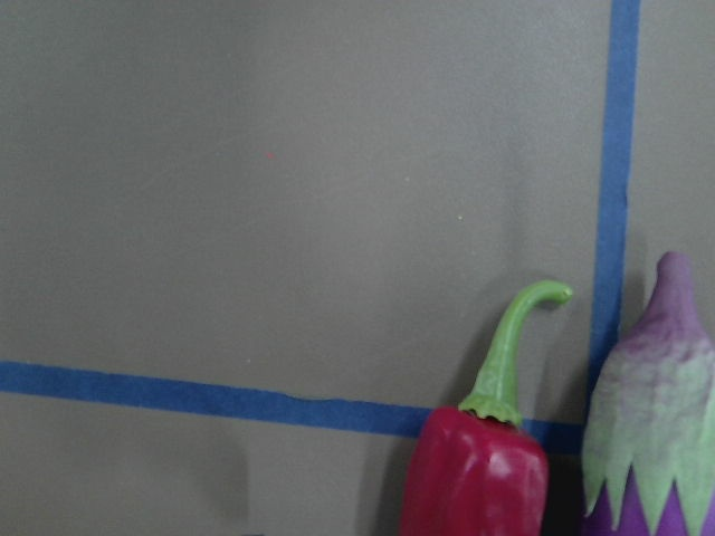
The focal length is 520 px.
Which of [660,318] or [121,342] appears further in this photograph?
[121,342]

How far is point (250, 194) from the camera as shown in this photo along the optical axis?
171mm

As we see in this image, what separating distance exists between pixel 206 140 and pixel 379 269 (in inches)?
2.81

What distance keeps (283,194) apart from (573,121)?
0.099 m

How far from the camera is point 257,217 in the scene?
0.171 m

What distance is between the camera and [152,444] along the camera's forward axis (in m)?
0.166

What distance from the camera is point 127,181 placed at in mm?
170

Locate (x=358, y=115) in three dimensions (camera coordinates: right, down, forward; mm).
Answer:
(0, -51, 172)

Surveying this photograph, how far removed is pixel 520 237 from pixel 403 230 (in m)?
0.038

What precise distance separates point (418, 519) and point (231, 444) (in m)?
0.064

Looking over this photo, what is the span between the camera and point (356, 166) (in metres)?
0.172

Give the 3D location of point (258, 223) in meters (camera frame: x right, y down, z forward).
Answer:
(-0.033, -0.015, 0.170)

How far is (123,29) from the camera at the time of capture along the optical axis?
0.566 feet

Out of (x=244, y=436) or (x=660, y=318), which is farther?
(x=244, y=436)

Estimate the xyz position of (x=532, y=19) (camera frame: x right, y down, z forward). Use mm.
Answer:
(59, -84, 173)

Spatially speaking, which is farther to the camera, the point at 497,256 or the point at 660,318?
the point at 497,256

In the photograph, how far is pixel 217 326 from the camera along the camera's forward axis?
0.168 meters

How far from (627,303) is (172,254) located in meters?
0.149

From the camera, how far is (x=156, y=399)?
0.546ft

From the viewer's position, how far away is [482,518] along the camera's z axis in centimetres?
13.0

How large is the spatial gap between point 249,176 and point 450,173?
0.218ft
